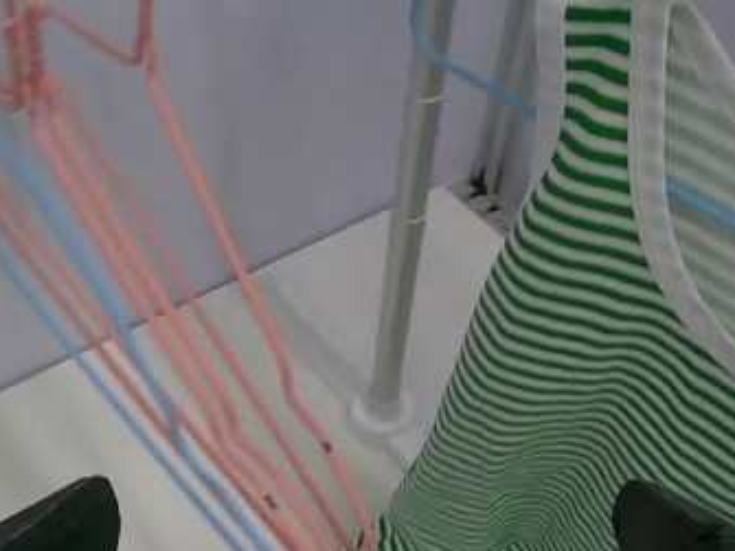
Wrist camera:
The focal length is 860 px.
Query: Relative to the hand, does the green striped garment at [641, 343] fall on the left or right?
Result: Right
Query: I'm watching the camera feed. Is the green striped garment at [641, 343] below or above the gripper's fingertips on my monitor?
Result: Above
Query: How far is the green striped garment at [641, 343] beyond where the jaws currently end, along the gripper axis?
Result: Roughly 5.9 in
